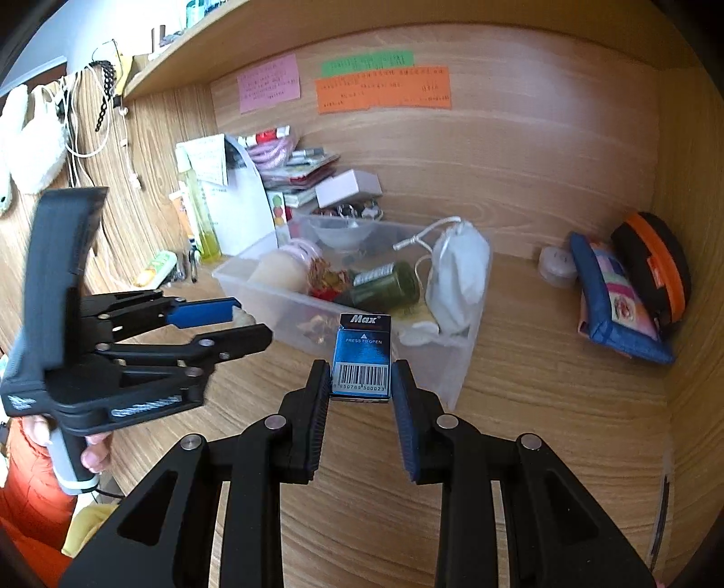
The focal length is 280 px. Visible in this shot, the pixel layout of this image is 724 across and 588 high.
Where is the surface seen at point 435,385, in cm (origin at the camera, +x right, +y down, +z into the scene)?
(5.8, 6.3, 19.6)

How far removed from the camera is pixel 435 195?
14.90 inches

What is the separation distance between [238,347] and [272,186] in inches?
11.20

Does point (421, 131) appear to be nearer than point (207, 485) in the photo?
No

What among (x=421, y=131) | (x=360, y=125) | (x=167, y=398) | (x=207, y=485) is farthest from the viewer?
(x=360, y=125)

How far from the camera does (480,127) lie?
29.0 cm

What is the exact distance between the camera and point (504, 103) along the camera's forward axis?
254mm

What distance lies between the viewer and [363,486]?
160 millimetres

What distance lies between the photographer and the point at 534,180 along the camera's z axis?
0.970 feet

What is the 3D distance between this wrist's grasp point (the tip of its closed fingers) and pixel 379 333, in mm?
23

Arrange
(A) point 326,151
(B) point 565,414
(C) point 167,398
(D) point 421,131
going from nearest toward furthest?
(C) point 167,398, (B) point 565,414, (D) point 421,131, (A) point 326,151

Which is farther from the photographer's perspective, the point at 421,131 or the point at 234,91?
the point at 234,91

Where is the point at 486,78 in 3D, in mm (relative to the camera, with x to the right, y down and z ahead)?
(162, -282, 242)

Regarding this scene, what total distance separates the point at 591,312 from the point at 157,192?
655 millimetres

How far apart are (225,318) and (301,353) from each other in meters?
0.095

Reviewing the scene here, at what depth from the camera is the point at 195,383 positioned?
0.333 ft

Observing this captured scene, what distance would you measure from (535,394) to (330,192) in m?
0.350

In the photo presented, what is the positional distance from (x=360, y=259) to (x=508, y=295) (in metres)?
0.198

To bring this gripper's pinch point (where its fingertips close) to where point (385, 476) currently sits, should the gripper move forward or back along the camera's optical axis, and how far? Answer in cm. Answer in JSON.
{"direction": "forward", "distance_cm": 3.5}

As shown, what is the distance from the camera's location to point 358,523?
0.138 metres

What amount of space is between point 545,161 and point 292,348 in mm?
387

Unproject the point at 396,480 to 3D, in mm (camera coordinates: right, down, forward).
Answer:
(26, 122, 161)

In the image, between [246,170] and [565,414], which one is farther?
[246,170]

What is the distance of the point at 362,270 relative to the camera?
0.366 metres

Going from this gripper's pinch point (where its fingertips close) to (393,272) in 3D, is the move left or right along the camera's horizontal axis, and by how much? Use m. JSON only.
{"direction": "right", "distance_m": 0.028}

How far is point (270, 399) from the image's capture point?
22.4 centimetres

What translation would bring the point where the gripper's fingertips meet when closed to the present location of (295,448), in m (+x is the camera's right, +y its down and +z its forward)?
(-0.019, 0.005, -0.060)
